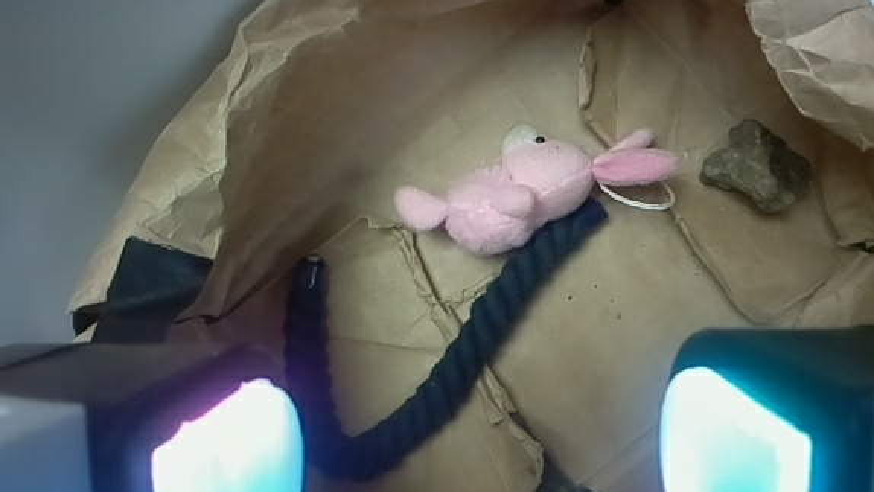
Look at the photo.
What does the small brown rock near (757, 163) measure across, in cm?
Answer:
My estimate is 3.4 cm.
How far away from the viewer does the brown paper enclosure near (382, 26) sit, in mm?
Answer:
Maybe 197 mm.
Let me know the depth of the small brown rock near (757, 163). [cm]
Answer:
Looks like 18.8 cm.
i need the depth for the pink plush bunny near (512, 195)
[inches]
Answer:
Roughly 7.4 in from the viewpoint.
